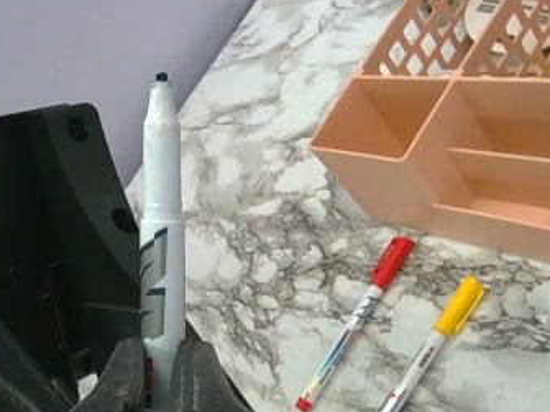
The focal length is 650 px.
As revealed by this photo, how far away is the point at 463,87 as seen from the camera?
410 millimetres

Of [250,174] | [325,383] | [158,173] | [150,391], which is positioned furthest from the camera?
[250,174]

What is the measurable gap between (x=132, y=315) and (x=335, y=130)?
30.6cm

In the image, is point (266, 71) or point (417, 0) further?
point (266, 71)

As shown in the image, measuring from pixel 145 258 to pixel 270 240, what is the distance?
420 millimetres

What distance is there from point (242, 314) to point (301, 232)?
8.4 centimetres

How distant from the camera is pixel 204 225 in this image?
0.630m

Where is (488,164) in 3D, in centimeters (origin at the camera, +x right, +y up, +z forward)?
(12.6, 2.3, 40.8)

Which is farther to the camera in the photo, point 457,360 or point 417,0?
point 417,0

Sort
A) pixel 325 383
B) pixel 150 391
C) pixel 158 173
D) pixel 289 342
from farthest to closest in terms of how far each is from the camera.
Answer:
pixel 289 342
pixel 325 383
pixel 158 173
pixel 150 391

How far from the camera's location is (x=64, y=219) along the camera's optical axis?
196 millimetres

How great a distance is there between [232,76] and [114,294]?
23.99 inches

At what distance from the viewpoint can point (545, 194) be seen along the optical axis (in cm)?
40.0

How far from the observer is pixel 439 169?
41.8 cm

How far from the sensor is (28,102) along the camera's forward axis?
0.708 metres

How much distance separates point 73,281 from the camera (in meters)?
0.200

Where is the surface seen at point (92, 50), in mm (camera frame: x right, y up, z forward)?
(-211, 180, 748)

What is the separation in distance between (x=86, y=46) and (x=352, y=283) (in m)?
0.448

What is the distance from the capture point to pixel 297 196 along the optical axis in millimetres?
574

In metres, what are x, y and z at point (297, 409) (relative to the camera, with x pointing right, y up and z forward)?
(0.015, -0.137, 0.430)

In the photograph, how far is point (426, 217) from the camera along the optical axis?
0.447m

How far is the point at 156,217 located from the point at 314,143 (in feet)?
1.064

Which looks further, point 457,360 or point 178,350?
point 457,360
